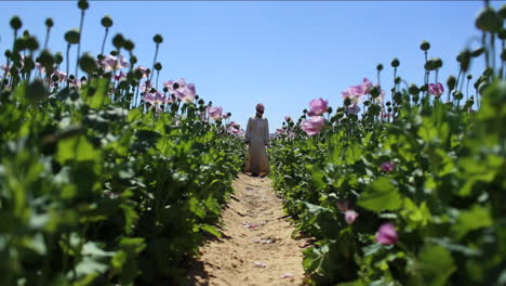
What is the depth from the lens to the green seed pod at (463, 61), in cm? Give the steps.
Edges: (465, 49), (465, 71)
True span across the view ≈ 13.0 cm
Span in the image = 71 - 49 = 22 px
Focal length ≈ 480 px
Depth = focal length * true span / span in the image = 480 * 13.0 / 22 = 283.6 cm
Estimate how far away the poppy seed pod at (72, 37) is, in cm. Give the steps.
Edges: (63, 36), (80, 36)
True span across the view ≈ 9.2 cm
Span in the image = 80 - 63 = 17 px
Depth = focal length * true span / span in the image = 480 * 9.2 / 17 = 259.8 cm
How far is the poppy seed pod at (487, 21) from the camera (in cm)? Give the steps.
Edges: (474, 21), (503, 21)
True span across the view ≈ 12.2 cm
Span in the image = 503 - 474 = 29 px
Depth = focal length * true span / span in the image = 480 * 12.2 / 29 = 201.9 cm
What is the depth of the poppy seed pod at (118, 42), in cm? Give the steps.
Edges: (118, 33), (118, 48)
True span across the view ≈ 10.3 cm
Span in the image = 48 - 33 = 15 px
Depth = focal length * true span / span in the image = 480 * 10.3 / 15 = 329.6 cm
